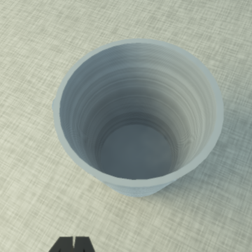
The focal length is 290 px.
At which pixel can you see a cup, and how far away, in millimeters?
(138, 114), 203 millimeters

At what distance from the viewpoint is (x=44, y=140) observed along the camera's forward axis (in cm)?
21.4

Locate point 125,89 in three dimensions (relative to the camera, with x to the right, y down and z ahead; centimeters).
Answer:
(0.0, -2.3, 18.0)

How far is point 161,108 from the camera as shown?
0.19 metres

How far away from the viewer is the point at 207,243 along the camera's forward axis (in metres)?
0.18

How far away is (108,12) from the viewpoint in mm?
268

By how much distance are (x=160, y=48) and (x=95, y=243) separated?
0.12 m

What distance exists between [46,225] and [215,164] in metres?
0.12

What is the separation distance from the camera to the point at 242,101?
0.732 ft

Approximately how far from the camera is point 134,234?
0.606 ft

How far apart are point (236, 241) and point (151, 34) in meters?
0.17

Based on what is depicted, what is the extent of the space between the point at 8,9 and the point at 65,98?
18.8 cm

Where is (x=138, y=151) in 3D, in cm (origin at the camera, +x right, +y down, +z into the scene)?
(0.9, 1.8, 20.4)

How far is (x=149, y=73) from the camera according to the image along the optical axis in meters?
0.17

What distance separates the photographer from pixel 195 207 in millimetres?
191
